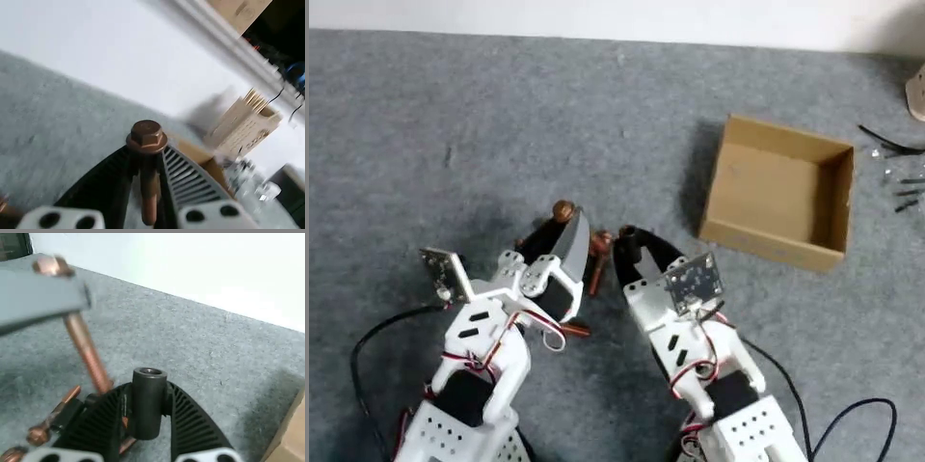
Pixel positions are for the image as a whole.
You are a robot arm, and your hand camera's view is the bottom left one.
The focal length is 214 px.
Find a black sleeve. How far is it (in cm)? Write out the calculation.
Position in the image: (148, 401)
Edges: (143, 440), (151, 368)
Apparent size = sqrt((151 - 143)^2 + (440 - 368)^2) = 72 px
Actual size ≈ 4.0 cm
Depth = focal length * actual size / apparent size = 214 * 4.0 / 72 = 11.9 cm
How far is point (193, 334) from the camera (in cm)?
36.2
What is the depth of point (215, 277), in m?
0.42
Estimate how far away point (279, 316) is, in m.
0.40
